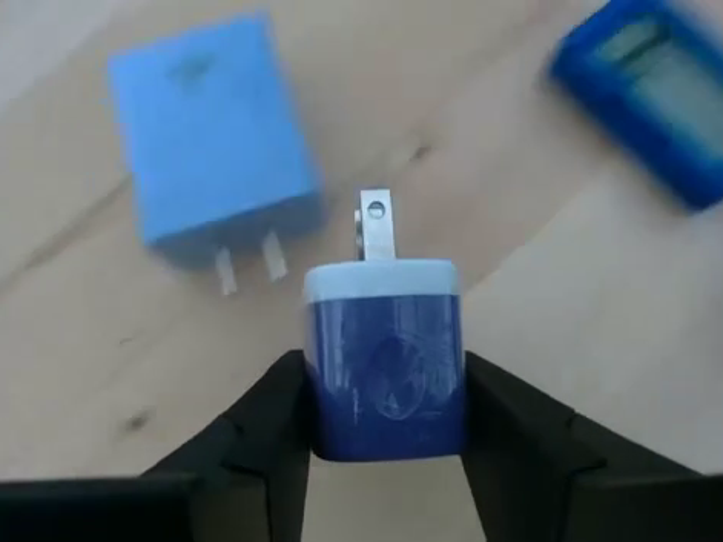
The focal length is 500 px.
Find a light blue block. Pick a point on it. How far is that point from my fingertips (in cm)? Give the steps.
Where the fingertips would meet: pixel (378, 368), depth ~ 11.0 cm
Light blue block: pixel (227, 186), depth ~ 12.3 cm
Forward = object depth - fingertip depth = 12.3 - 11.0 = 1.3 cm
Right of the fingertips ~ -3.6 cm
Down from the fingertips ~ -4.3 cm
Straight-line distance = sqrt(forward**2 + right**2 + down**2) = sqrt(1.3**2 + (-3.6)**2 + (-4.3)**2) = 5.8 cm
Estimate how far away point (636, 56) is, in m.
0.14
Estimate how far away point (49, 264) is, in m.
0.15
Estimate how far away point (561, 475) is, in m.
0.06
